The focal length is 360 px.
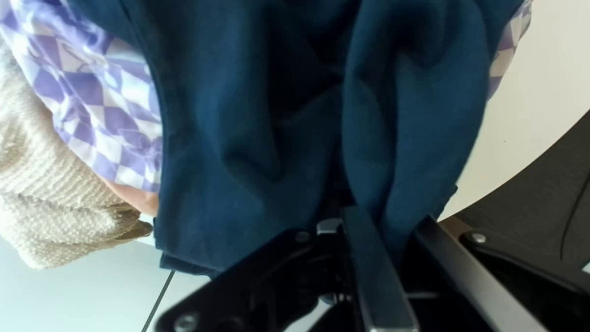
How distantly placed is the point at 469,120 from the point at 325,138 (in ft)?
0.177

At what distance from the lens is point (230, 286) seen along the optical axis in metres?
0.094

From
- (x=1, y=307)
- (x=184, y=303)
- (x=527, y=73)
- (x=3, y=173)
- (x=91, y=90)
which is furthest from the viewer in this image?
(x=1, y=307)

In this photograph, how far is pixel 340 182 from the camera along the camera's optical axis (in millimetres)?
143

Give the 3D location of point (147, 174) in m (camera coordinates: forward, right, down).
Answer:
(0.206, -0.084, 0.005)

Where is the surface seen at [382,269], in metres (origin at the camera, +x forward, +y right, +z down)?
(0.089, 0.022, 0.026)

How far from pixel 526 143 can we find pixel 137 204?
426 mm

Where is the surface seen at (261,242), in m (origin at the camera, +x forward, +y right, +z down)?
(0.144, -0.013, 0.031)

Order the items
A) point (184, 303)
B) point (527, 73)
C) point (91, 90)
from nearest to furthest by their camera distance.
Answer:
point (184, 303), point (91, 90), point (527, 73)

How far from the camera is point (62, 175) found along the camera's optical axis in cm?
22.7

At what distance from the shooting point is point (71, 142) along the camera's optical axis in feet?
0.669

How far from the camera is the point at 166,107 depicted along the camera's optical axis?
14.2 centimetres

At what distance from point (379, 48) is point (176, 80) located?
0.077m

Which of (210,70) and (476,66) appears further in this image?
(210,70)

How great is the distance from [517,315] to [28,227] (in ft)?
0.975

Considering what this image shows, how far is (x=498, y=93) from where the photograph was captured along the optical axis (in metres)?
0.394

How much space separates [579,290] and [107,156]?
0.216 meters

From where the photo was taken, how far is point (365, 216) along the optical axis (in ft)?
0.369

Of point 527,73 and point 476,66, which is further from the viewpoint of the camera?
point 527,73

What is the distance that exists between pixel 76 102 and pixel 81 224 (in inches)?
4.33

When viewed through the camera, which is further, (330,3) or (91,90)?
(91,90)

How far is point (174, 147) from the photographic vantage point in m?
0.147

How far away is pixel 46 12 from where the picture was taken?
0.153 m
